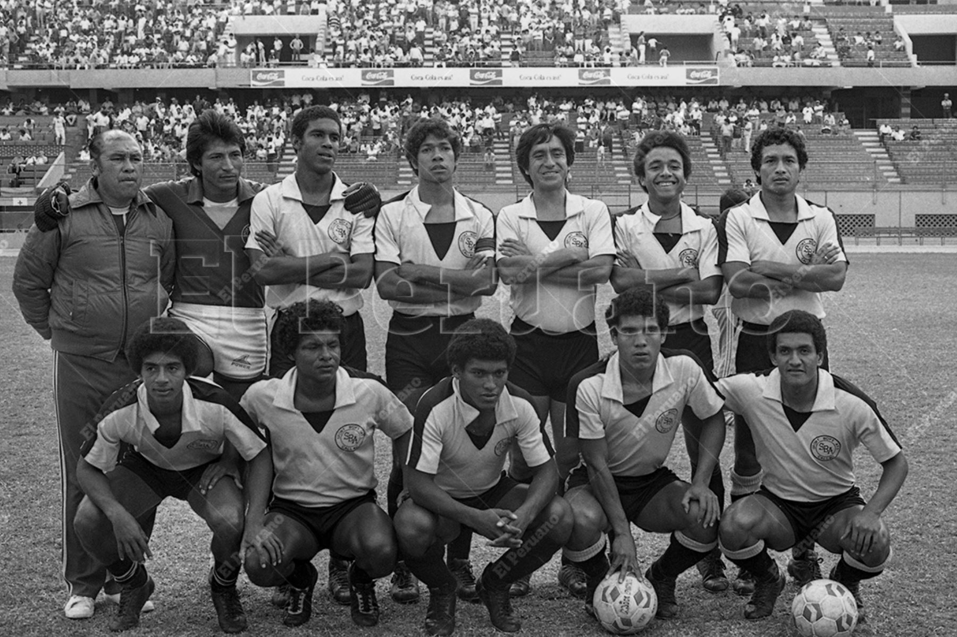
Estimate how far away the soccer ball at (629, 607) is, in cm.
441.8
